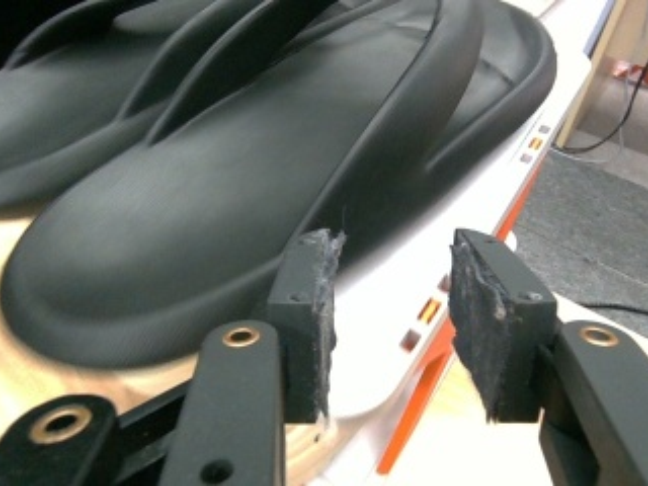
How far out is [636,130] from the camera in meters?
1.471

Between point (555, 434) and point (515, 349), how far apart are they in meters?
0.014

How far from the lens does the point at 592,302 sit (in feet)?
3.460

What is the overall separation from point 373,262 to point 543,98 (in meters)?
0.126

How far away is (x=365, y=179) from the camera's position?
151 millimetres

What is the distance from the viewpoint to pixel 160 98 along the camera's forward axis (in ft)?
0.655

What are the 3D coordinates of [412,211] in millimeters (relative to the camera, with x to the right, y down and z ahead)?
(34, -12, 167)

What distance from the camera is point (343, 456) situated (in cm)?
26.9

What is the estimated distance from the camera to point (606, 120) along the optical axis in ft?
4.938

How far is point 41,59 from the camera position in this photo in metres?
0.234

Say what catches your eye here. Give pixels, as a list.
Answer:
- black sandals (223,152)

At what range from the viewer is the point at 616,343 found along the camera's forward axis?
0.064 meters

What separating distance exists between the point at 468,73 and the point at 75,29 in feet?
0.672

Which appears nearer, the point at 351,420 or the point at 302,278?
the point at 302,278

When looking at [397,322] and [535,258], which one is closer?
[397,322]

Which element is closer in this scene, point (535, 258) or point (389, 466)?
point (389, 466)

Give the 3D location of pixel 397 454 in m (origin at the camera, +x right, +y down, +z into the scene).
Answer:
(0.043, 0.122, 0.251)

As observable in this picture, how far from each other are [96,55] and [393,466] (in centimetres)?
27.8
